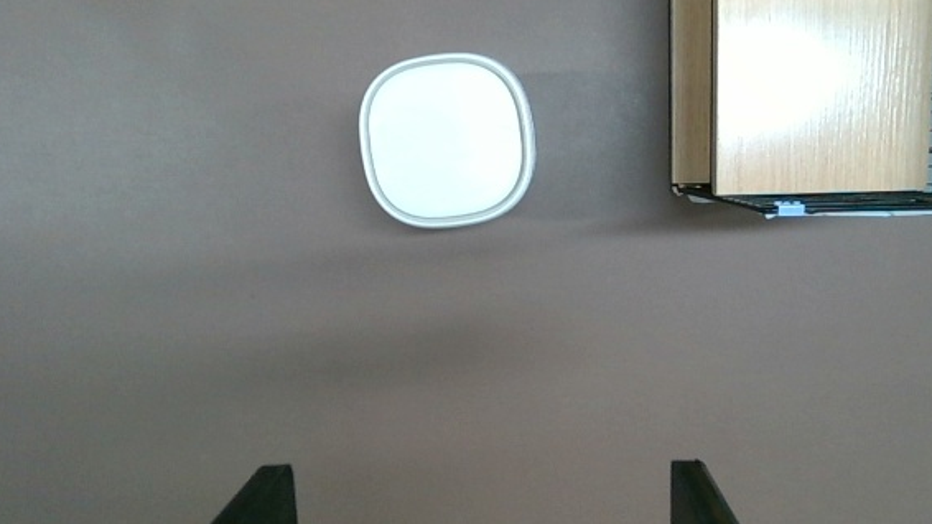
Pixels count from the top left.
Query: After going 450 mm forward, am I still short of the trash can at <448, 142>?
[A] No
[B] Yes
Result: A
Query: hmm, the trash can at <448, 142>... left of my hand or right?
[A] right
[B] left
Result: B
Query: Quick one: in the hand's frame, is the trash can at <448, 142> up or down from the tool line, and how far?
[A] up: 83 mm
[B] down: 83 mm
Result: A
